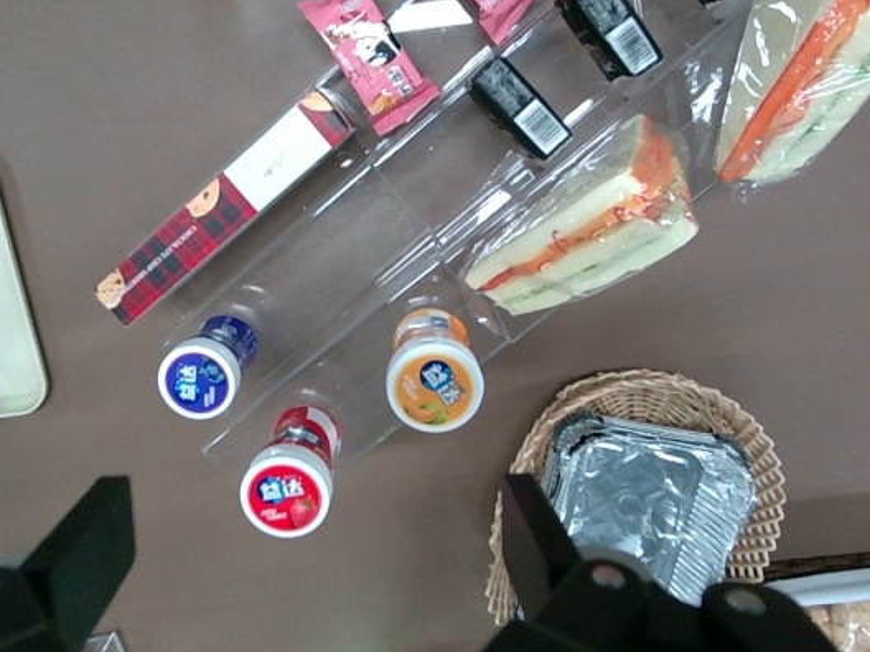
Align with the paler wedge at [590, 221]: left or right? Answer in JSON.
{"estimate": "right"}
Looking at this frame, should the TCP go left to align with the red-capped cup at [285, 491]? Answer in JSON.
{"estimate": true}
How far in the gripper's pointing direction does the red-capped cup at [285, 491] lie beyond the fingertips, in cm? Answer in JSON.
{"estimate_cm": 21}
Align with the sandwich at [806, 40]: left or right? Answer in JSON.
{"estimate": "right"}
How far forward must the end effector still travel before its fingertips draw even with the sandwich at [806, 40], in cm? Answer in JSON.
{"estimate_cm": 19}
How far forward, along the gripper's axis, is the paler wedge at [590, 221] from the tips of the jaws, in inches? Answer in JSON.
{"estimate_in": 8}
